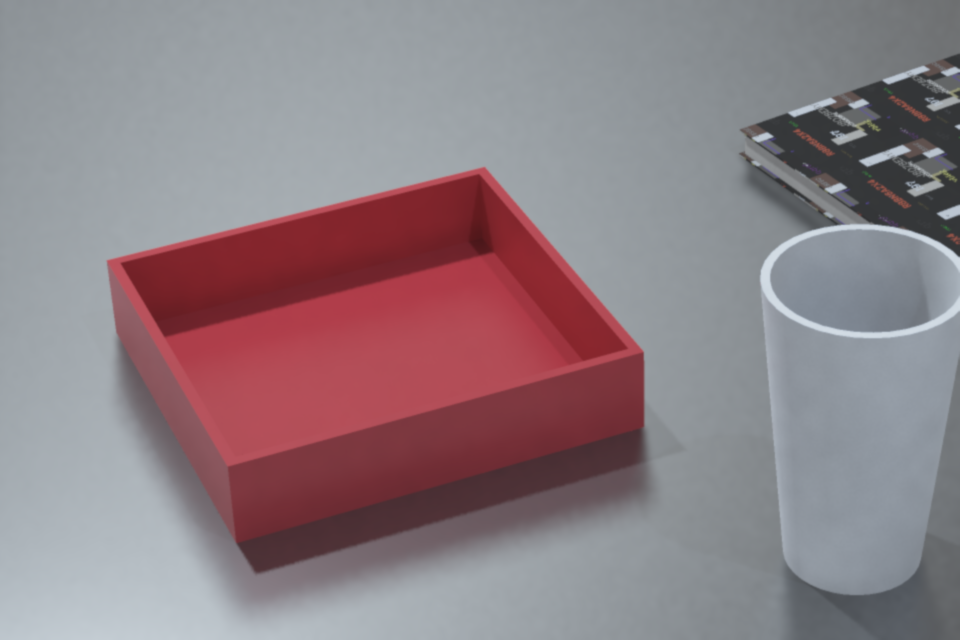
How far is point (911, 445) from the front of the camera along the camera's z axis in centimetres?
86.5

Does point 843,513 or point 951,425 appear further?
point 951,425

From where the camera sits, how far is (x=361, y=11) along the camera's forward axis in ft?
4.170

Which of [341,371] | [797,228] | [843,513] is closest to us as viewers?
[843,513]

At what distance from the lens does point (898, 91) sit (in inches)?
45.75

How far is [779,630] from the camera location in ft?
2.917

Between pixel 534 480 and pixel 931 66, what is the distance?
1.074ft

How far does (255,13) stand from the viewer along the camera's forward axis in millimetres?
1273

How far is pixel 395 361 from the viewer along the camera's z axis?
1.022 meters

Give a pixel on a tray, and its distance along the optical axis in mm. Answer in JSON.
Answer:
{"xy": [372, 350], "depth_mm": 1029}

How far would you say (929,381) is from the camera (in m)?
0.852

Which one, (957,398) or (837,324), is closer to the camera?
(837,324)

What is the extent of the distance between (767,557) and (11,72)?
0.482 meters

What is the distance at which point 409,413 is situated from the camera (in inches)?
37.08

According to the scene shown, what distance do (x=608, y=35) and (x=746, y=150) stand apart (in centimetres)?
12.6

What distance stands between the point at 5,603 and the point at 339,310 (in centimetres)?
20.0

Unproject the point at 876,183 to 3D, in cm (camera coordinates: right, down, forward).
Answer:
(16.2, -5.6, 109.9)

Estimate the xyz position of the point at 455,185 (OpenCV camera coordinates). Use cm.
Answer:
(-1.0, -5.4, 107.5)
